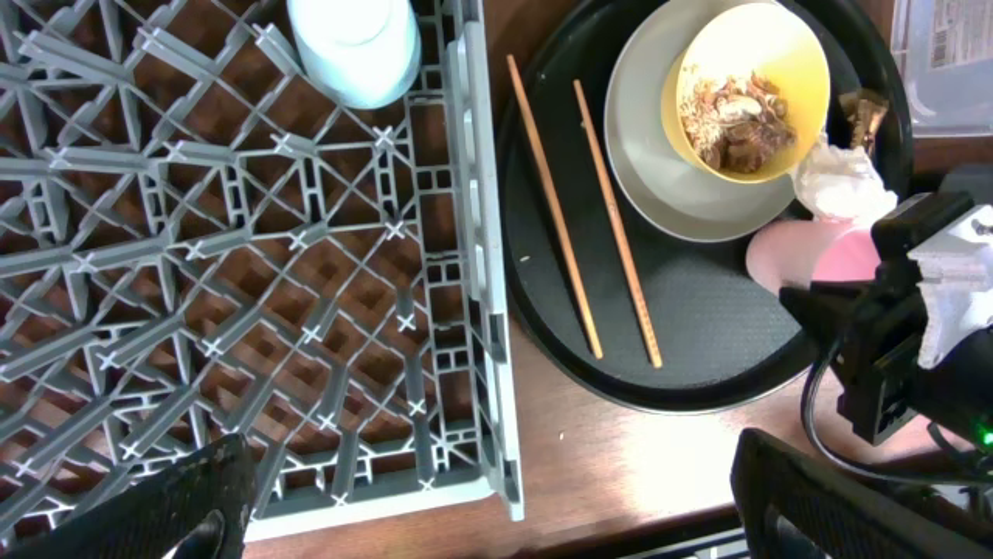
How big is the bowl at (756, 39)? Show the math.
True span: about 12.5 cm
Edges: (692, 163), (809, 28)
Span in pixels = sqrt((809 - 692)^2 + (163 - 28)^2) = 179 px
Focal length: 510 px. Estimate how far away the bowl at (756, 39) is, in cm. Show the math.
Distance from the camera = focal length * true span / span in pixels = 510 * 12.5 / 179 = 35.6 cm
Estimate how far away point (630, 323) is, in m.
0.42
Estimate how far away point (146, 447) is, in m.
0.34
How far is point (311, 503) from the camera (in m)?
0.37
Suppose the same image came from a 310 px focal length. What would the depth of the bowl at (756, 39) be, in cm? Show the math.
Distance from the camera = focal length * true span / span in pixels = 310 * 12.5 / 179 = 21.6 cm
